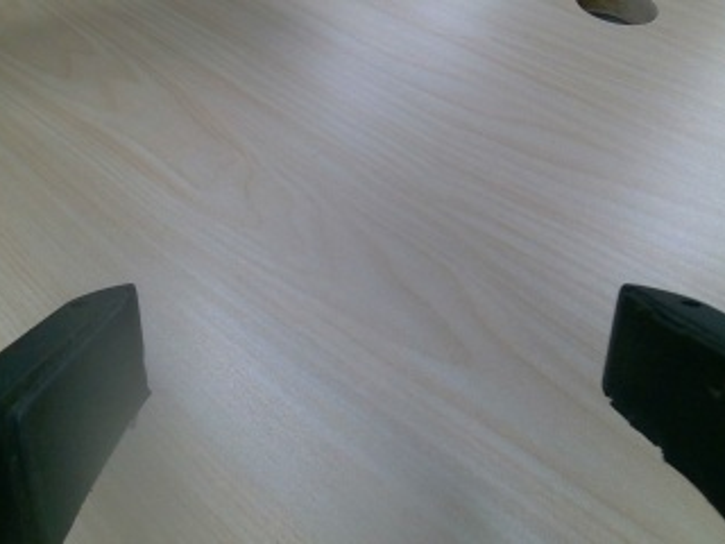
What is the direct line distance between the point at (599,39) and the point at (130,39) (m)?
Approx. 0.268 m.

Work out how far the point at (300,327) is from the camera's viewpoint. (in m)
Approx. 0.171 m.

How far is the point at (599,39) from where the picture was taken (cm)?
Approx. 29.4 cm.

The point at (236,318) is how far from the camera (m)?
Approx. 0.171 m.

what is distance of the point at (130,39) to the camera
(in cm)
Approx. 26.5 cm.

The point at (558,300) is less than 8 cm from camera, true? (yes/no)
No.

